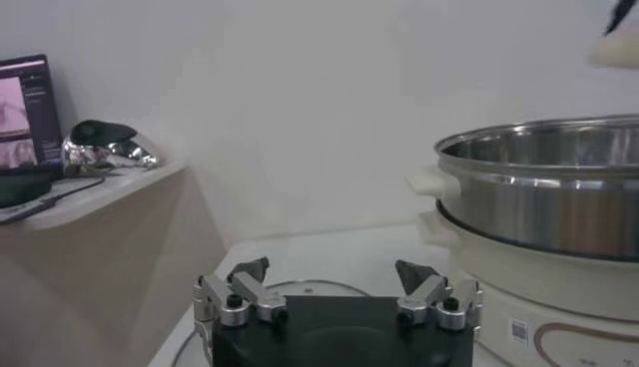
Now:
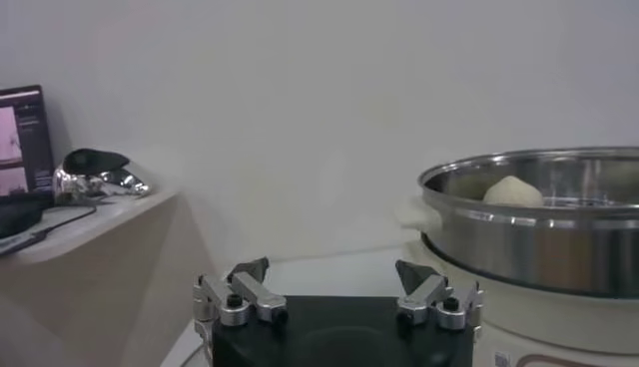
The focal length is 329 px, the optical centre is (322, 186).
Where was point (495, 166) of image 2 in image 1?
[516, 136]
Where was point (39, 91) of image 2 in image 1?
[44, 60]
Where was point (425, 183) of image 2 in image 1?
[442, 150]
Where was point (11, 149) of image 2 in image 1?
[18, 120]
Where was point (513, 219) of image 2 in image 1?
[536, 182]
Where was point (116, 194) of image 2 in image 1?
[124, 166]
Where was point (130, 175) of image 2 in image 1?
[138, 147]
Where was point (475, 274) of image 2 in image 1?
[494, 241]
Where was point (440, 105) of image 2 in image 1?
[455, 76]
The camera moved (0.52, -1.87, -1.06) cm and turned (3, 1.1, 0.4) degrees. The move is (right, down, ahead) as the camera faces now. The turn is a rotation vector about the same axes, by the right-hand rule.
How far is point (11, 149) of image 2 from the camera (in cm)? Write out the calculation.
In image 1: (18, 120)
Lens distortion: small
Corrected for the turn = (18, 120) rotated by (-3, -1.1, -0.4) degrees = (9, 139)
Shift in y = 139 - 149 = -10 px
Pixels from centre = 139 - 186 = -47 px
Depth = (focal length * move down - pixels from centre * move ahead) / shift = (329 * (-1.87) - (-47) * (-1.06)) / (-10) = (-615.23 - 49.82) / (-10) = -665.05 / (-10) = 66.5 cm
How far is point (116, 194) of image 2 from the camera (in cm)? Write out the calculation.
In image 1: (124, 166)
Lens distortion: small
Corrected for the turn = (124, 166) rotated by (-3, -1.1, -0.4) degrees = (116, 185)
Shift in y = 185 - 194 = -9 px, too small to triangulate
Depth: about 63.5 cm
